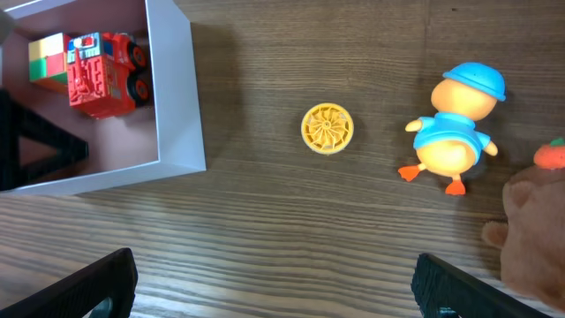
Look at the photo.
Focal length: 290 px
**Sliding the yellow disc away from the duck? Push it left or right, as the camera sees it? Return JSON.**
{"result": "left"}

**Scanning the image from right to left, is the duck passed before the yellow disc? Return JSON.**
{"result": "yes"}

**If an object at the centre and the blue hat were listed from left to right, would the blue hat be listed before or after the centre object? Return JSON.**
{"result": "after"}

**To find the blue hat in a copy of this photo flipped top-to-bottom, should you look on the right or left? Return JSON.**
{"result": "right"}

**If your eyes travel up the frame, which of the blue hat or the brown plush is the final one they meet? Return JSON.**
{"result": "the blue hat"}

